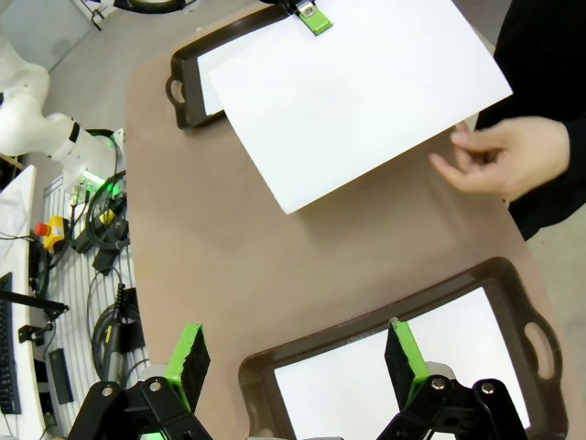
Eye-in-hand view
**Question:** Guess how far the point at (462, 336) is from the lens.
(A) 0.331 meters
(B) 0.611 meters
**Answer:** A

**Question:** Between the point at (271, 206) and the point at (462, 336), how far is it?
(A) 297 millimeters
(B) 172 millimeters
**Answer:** A

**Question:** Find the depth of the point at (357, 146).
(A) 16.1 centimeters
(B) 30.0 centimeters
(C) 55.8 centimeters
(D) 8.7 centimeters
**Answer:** B

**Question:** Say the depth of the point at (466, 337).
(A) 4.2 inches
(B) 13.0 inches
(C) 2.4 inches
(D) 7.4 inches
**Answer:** B

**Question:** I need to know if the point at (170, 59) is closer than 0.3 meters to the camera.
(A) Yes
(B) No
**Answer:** B

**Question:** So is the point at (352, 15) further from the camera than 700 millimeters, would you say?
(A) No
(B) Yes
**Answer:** A

